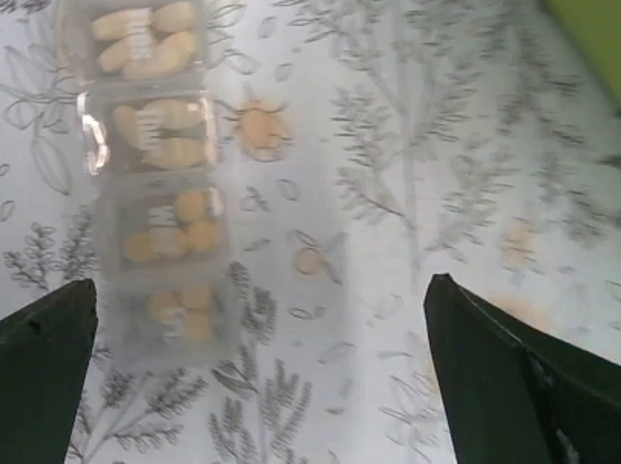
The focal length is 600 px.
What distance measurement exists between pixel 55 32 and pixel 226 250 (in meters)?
0.089

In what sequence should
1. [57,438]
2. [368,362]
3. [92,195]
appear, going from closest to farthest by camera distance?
[57,438] → [92,195] → [368,362]

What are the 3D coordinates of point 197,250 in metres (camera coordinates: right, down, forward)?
(-0.038, 0.006, 0.202)

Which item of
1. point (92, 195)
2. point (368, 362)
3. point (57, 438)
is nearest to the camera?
point (57, 438)

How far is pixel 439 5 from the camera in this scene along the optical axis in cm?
20.8

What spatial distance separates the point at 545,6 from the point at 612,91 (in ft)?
0.124

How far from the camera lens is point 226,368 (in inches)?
8.24

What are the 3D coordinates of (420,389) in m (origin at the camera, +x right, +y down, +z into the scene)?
(0.040, 0.057, 0.224)

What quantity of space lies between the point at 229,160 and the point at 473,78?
0.295 ft

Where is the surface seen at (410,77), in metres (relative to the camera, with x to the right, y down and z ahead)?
(0.034, -0.053, 0.209)

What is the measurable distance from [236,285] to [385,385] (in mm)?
66

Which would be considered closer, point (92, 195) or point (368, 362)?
point (92, 195)

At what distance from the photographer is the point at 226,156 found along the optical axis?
20.0 centimetres

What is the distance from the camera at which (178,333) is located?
20.4 centimetres

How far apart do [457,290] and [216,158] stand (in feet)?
0.319

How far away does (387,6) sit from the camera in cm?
20.4

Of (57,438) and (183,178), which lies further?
(183,178)

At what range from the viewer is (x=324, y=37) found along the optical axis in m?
0.202

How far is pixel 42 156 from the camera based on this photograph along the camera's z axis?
189 millimetres

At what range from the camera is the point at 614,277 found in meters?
0.233

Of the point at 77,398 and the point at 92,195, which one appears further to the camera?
the point at 92,195

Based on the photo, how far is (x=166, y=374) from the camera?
0.205 metres

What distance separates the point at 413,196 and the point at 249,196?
5.8cm
